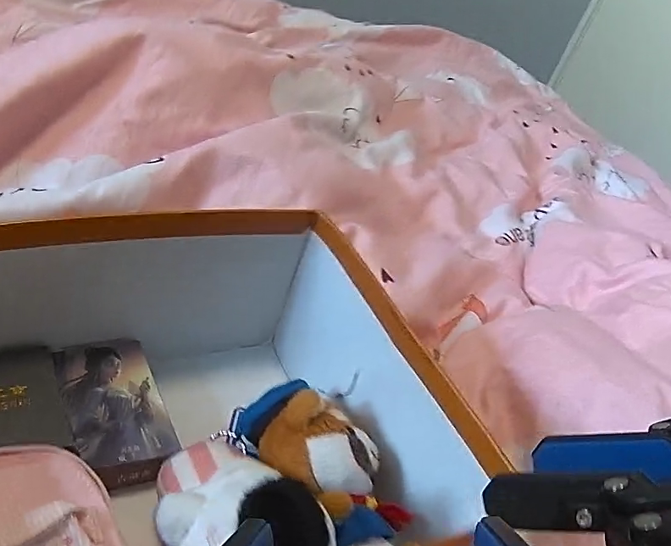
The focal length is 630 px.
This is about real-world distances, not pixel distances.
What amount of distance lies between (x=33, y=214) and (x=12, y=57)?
208 mm

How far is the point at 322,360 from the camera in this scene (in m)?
0.38

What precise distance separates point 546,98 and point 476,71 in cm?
19.7

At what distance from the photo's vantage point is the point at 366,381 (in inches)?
13.60

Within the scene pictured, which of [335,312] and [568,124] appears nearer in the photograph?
[335,312]

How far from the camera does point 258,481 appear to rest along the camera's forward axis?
229 mm

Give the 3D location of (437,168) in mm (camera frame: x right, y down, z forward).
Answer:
(125, -133, 777)

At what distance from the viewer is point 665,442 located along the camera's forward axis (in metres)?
0.18

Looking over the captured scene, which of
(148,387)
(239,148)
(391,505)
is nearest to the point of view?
(391,505)

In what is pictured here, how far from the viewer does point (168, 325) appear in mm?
379

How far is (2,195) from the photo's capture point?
16.26 inches

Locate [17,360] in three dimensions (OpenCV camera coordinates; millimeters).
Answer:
(-177, 42, 316)

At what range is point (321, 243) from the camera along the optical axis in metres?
0.38

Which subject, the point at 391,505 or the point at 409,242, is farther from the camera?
the point at 409,242

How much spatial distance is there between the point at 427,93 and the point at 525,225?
1.328ft

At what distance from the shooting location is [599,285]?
574mm

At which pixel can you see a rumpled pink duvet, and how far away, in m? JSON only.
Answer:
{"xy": [172, 96], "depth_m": 0.518}

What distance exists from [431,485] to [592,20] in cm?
260.8
